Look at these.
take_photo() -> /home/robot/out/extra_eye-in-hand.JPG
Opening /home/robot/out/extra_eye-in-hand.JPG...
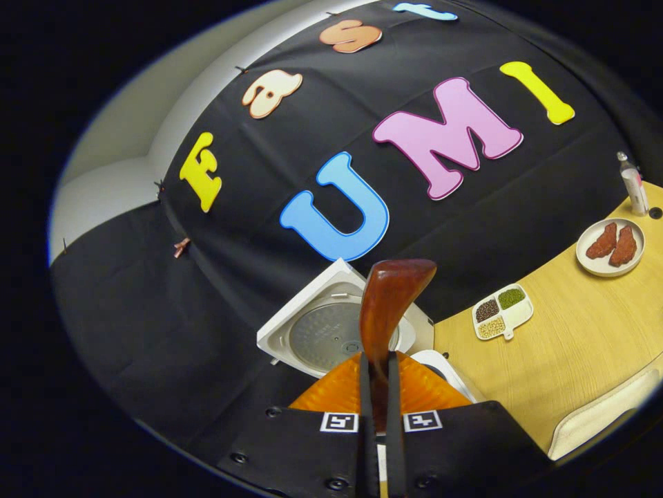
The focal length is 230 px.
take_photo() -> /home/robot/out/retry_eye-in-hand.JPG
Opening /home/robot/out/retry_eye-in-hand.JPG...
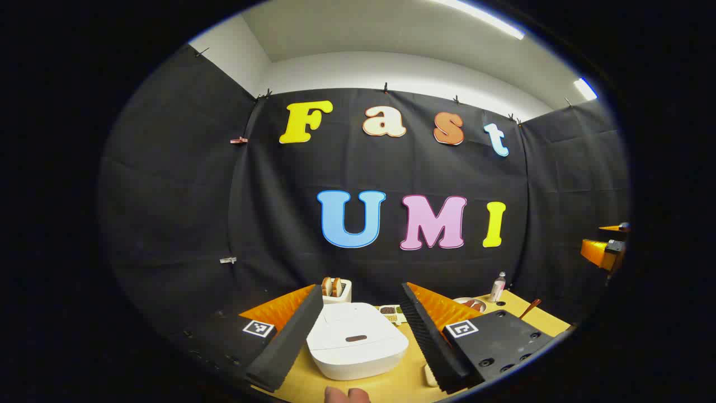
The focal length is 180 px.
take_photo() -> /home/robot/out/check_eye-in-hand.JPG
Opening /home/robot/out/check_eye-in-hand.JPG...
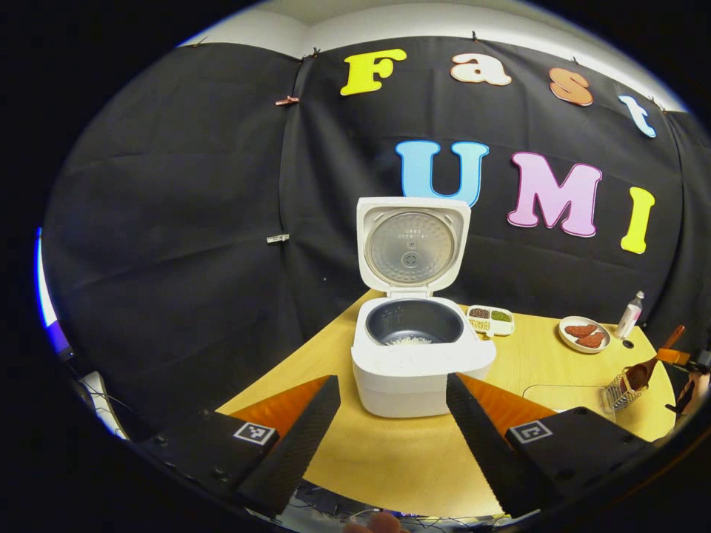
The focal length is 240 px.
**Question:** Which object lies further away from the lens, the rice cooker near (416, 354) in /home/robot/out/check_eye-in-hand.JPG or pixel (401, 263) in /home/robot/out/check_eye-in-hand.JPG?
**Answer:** pixel (401, 263) in /home/robot/out/check_eye-in-hand.JPG

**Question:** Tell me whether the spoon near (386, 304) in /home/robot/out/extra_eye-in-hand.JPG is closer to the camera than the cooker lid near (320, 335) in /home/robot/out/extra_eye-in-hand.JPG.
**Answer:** yes

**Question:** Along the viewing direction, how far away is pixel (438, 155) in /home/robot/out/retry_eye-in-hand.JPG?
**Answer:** around 828 millimetres

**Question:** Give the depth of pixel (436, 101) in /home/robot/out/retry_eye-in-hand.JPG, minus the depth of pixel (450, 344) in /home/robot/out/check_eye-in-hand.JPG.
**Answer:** 520 millimetres

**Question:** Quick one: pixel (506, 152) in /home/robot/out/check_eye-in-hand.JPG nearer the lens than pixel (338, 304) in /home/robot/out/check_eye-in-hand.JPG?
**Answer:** yes

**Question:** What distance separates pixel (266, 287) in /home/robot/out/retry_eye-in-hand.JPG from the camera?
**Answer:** around 835 millimetres

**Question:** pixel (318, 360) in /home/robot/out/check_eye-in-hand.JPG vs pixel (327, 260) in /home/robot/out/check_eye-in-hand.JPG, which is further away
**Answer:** pixel (327, 260) in /home/robot/out/check_eye-in-hand.JPG

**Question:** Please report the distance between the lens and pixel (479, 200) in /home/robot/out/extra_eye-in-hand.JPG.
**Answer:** around 493 millimetres

